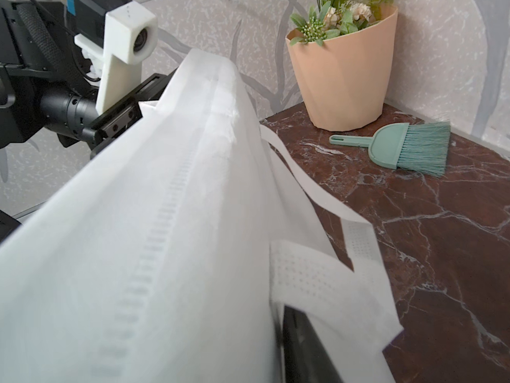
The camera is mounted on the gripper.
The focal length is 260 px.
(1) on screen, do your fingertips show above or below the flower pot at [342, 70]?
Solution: Below
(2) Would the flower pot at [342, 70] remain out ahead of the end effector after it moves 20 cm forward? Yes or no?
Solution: Yes
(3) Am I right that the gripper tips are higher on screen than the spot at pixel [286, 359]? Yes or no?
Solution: Yes
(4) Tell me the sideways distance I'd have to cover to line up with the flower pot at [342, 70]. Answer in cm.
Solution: 15.0 cm right
